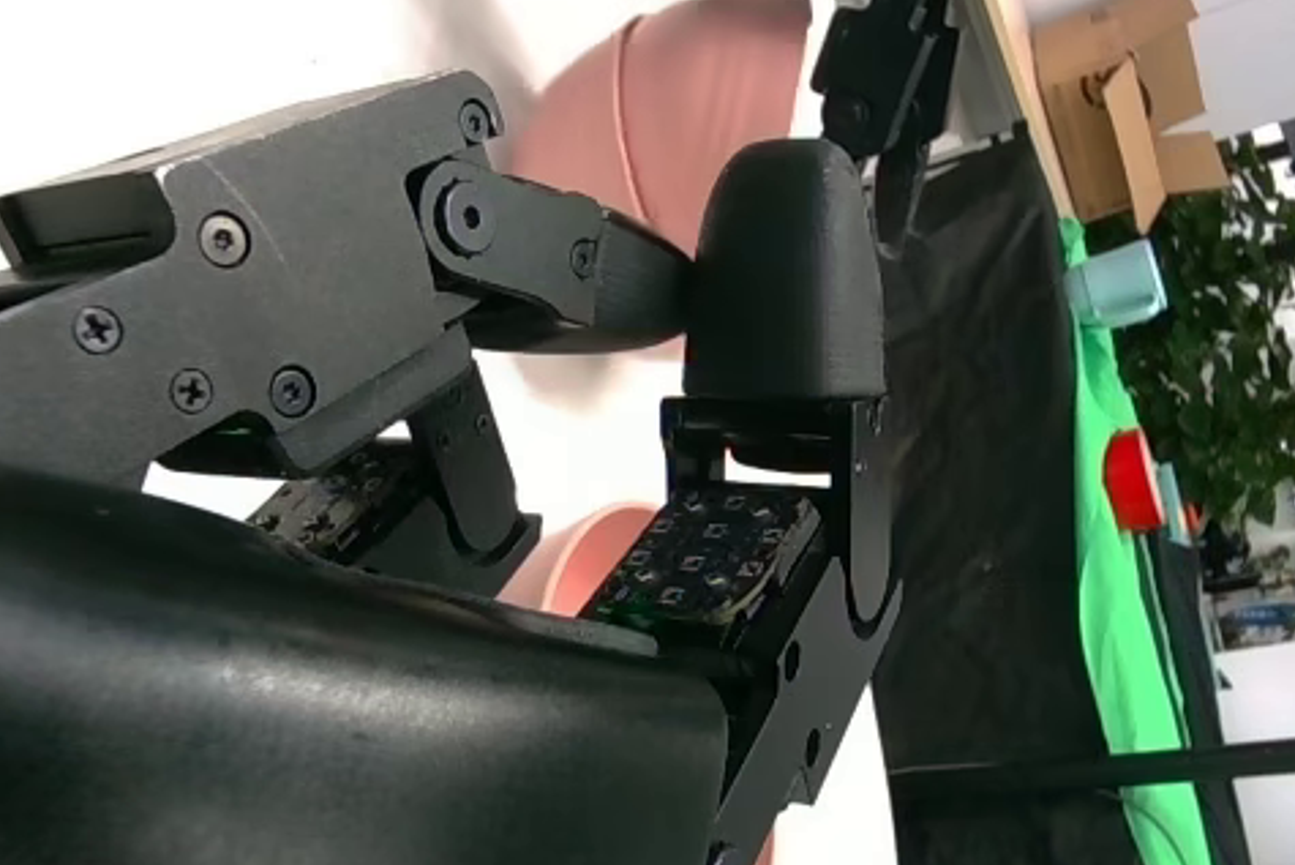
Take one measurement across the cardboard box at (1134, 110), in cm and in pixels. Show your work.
True span: about 43.3 cm
Edge pixels: (1105, 1), (1160, 206)
Apparent span = sqrt((1160 - 1105)^2 + (206 - 1)^2) = 212 px
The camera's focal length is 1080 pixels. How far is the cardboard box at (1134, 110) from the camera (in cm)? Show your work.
Distance from the camera = focal length * true span / apparent span = 1080 * 43.3 / 212 = 220.6 cm
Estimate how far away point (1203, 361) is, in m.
3.444
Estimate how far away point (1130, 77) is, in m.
2.102
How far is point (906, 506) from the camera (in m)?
1.015
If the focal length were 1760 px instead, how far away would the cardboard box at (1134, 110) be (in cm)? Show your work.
Distance from the camera = focal length * true span / apparent span = 1760 * 43.3 / 212 = 359.5 cm
